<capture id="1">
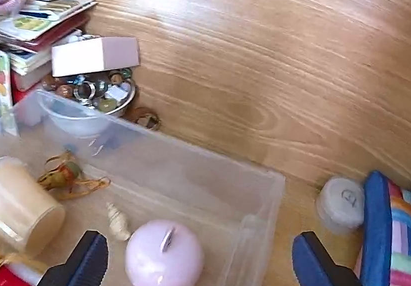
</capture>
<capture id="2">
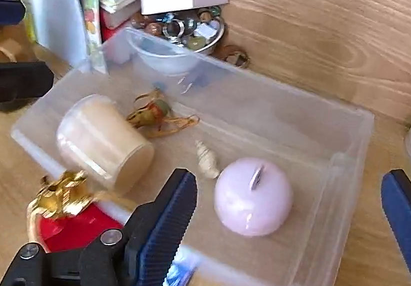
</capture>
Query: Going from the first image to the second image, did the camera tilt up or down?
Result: down
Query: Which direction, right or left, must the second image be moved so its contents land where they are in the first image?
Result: left
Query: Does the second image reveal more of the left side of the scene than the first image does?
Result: yes
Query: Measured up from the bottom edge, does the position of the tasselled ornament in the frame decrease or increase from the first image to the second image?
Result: increase
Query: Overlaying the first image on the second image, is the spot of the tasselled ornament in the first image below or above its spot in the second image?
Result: below
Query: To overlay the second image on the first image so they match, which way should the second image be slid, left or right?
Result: left
